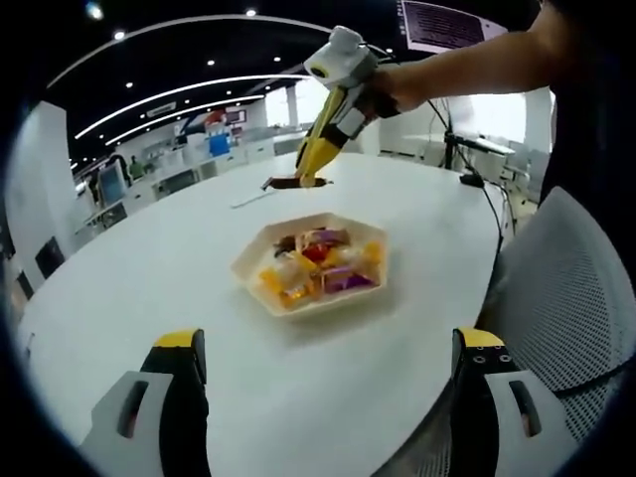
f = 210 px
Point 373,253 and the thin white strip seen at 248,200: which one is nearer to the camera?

point 373,253

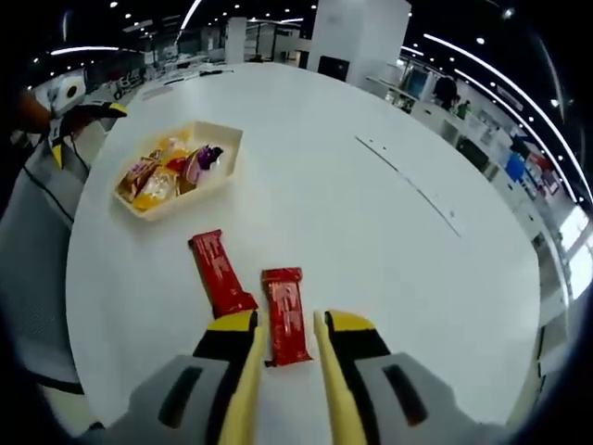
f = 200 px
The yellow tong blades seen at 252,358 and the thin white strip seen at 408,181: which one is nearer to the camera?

yellow tong blades

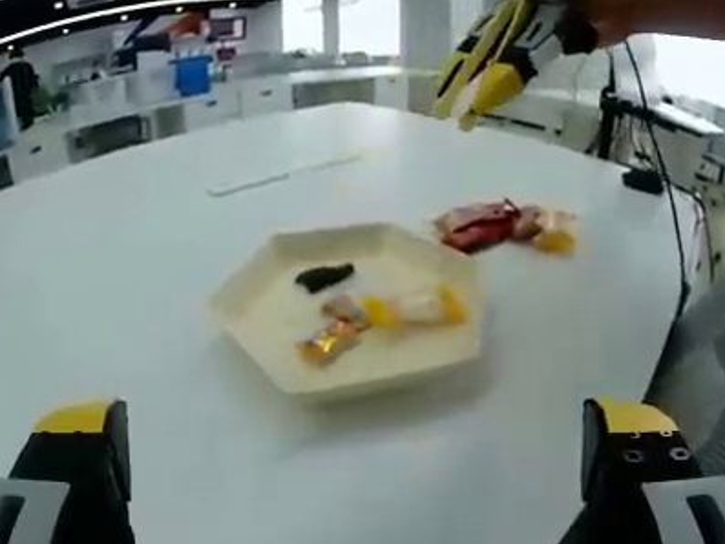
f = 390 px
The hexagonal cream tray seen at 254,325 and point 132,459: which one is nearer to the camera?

point 132,459

